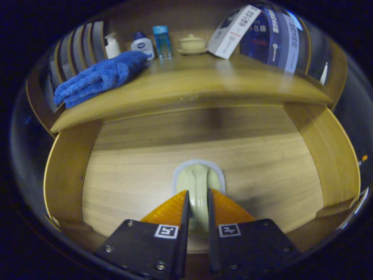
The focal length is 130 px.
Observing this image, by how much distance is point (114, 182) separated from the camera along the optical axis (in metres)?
0.190

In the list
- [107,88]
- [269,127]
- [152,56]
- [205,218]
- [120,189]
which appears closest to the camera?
[205,218]

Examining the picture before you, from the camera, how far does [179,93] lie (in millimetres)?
129

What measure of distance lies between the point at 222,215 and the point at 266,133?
0.676ft

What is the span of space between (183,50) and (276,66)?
24.4 cm

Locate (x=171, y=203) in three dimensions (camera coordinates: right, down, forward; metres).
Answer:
(-0.017, 0.072, 0.112)

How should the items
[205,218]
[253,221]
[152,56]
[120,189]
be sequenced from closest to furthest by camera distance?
[253,221] < [205,218] < [120,189] < [152,56]

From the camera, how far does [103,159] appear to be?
225 mm

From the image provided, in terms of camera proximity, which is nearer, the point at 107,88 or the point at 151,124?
the point at 107,88

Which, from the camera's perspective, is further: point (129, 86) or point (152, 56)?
point (152, 56)

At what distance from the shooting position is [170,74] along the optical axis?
0.179 meters

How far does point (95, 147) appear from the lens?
24.6 cm

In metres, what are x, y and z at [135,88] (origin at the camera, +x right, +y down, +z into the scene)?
(-0.074, -0.083, 0.158)

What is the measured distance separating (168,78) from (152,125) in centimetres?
12.9

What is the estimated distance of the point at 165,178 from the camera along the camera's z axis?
18.8 centimetres

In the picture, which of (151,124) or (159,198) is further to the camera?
(151,124)

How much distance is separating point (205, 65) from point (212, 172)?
217 millimetres

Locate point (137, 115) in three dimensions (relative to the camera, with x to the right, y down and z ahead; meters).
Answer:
(-0.120, -0.069, 0.291)

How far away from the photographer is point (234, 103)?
27.1 cm

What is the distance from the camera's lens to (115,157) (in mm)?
224

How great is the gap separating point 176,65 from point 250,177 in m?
0.273

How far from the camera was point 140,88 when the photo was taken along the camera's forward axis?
155 millimetres

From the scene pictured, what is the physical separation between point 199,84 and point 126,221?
171 millimetres
